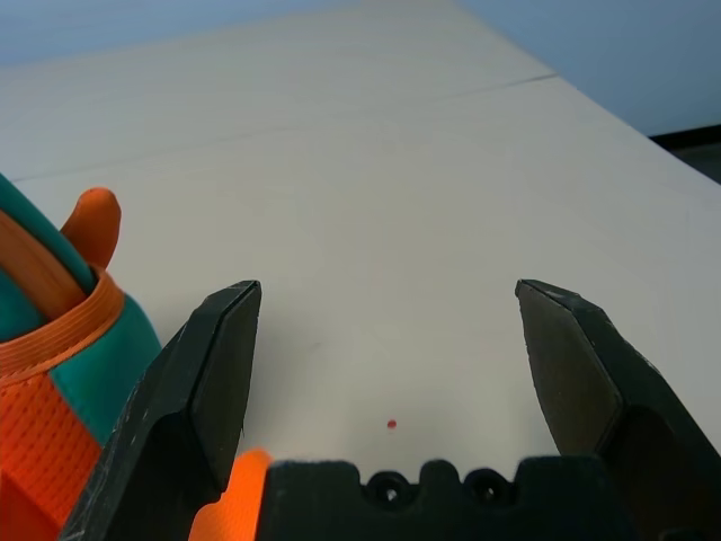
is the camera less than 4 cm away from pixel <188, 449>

No.

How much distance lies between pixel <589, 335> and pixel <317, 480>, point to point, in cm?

6.1 cm.

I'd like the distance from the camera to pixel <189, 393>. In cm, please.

7.6 cm.

